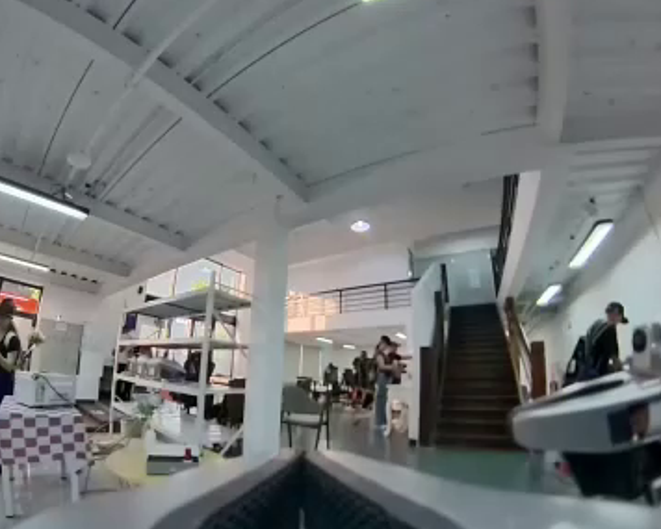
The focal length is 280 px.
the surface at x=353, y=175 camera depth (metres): 2.43
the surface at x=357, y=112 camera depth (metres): 1.89
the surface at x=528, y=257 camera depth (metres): 3.32
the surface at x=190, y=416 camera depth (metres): 2.57
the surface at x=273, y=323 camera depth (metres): 2.36
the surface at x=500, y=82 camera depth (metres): 1.58
